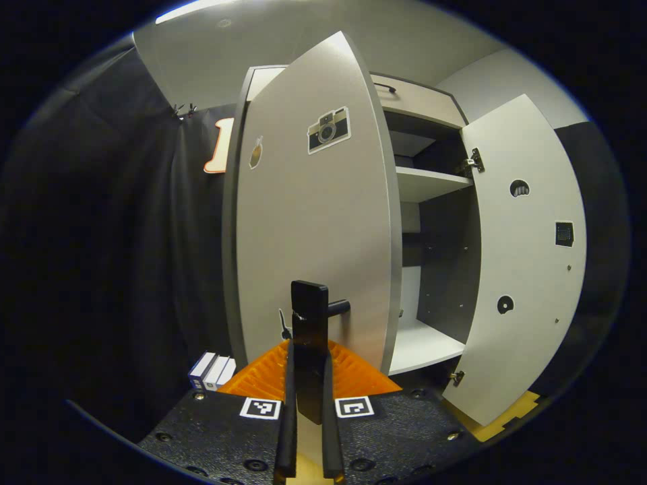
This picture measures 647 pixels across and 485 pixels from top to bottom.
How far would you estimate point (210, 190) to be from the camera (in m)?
0.75

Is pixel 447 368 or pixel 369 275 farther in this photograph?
pixel 447 368

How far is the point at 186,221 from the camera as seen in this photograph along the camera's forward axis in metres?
0.73

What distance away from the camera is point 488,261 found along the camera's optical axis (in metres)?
0.35

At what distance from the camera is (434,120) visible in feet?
1.24

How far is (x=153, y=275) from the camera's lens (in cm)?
59.5

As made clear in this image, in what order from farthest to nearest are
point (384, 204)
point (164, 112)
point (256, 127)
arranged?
point (164, 112) → point (256, 127) → point (384, 204)

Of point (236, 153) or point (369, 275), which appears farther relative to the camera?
point (236, 153)

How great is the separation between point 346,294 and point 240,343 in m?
0.24

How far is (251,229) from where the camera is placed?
0.865ft

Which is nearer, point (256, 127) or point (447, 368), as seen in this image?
point (256, 127)

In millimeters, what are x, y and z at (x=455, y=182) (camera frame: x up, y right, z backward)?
(153, 300, -402)

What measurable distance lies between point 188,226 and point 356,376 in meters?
0.85

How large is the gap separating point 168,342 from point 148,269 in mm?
340

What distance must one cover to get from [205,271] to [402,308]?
0.74m

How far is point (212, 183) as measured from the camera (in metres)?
0.75

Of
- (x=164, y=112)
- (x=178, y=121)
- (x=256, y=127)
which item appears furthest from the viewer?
(x=178, y=121)

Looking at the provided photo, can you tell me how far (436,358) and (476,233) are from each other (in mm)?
330

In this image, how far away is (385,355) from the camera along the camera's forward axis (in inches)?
5.26

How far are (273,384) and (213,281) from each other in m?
0.78

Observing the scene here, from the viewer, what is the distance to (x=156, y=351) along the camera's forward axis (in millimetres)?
498

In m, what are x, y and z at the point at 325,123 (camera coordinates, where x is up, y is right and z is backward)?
(0.122, 0.004, -0.168)

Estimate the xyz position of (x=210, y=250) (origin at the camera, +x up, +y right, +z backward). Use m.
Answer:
(-0.033, -0.432, -0.747)
